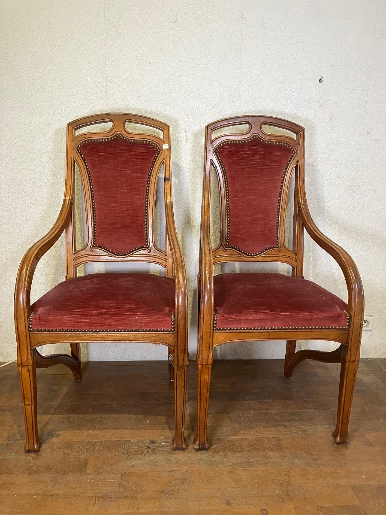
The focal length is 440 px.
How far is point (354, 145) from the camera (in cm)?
204.7
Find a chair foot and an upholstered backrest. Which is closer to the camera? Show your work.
Chair foot: at (30, 405), depth ≈ 153.9 cm
Upholstered backrest: at (118, 186), depth ≈ 184.6 cm
Compare the depths: 153.9 < 184.6
Closer to the camera: chair foot
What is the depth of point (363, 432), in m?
1.688
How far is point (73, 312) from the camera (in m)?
1.479
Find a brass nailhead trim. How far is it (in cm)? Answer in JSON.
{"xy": [101, 330], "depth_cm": 148.5}
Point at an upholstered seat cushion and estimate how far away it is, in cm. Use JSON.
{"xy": [106, 304], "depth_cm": 150.3}
